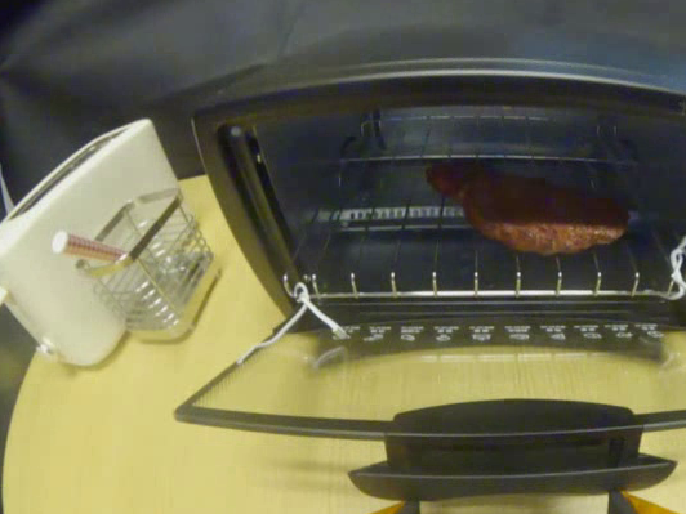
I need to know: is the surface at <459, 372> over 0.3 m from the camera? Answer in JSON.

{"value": false}

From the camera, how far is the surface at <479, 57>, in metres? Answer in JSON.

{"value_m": 0.169}

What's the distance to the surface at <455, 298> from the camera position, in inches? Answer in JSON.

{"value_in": 10.2}

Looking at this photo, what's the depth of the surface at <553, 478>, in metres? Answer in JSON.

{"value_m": 0.107}

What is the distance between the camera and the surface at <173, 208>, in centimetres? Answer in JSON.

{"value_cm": 34.8}

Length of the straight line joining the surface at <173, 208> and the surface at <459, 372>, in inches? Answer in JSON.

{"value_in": 11.2}

